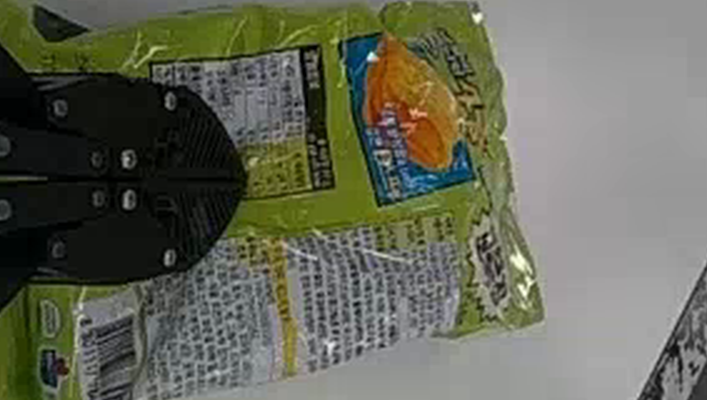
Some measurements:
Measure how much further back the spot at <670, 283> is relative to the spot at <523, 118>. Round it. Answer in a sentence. Relative to the camera, the spot at <670, 283> is deeper than the spot at <523, 118> by 15 centimetres.
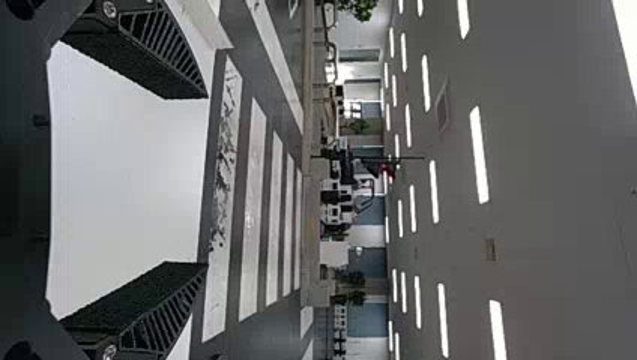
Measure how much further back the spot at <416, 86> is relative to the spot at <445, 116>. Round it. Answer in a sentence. Relative to the camera, the spot at <416, 86> is deeper than the spot at <445, 116> by 241 centimetres.
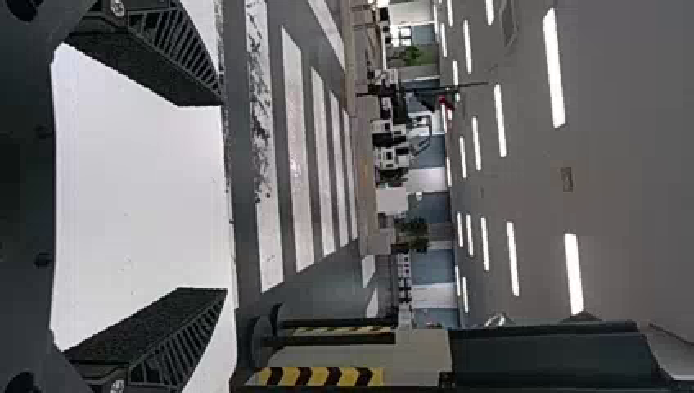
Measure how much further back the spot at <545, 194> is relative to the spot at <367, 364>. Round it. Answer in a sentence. Relative to the camera, the spot at <545, 194> is deeper than the spot at <367, 364> by 204 centimetres.
